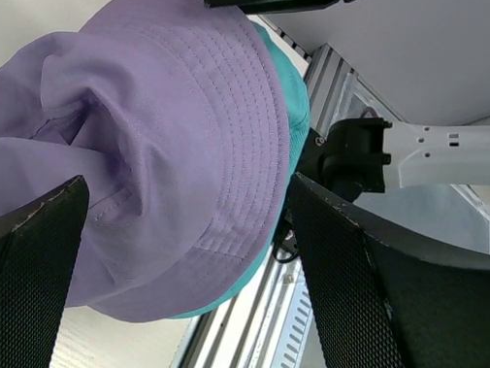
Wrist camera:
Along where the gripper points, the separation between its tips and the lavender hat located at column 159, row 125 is 0.038 m.
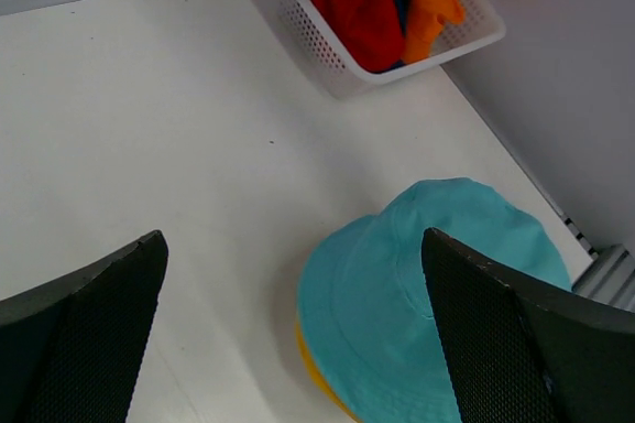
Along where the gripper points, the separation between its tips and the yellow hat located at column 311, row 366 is 0.041 m.
